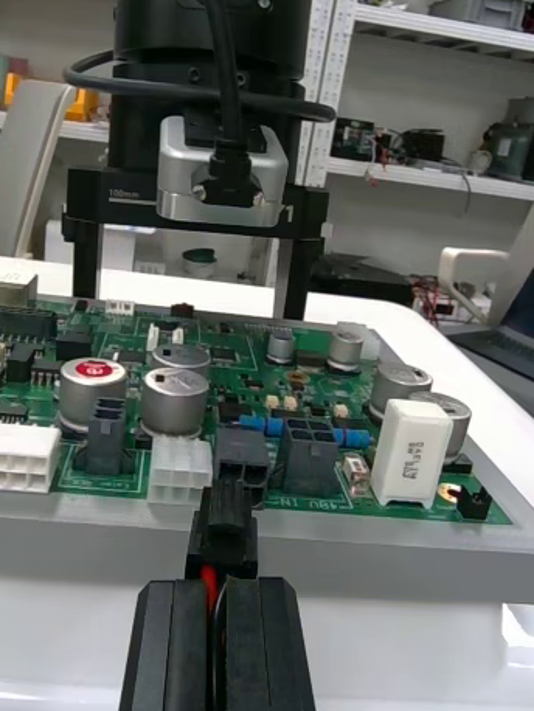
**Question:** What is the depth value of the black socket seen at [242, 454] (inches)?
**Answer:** 5.9

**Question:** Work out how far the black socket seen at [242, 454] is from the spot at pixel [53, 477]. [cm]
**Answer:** 4.6

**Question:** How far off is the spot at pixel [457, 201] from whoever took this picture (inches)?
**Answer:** 116.9

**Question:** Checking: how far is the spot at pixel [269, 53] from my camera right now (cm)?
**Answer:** 23.7

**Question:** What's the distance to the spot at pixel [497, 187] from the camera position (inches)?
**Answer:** 102.4

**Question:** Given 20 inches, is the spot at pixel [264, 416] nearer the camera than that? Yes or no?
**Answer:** Yes

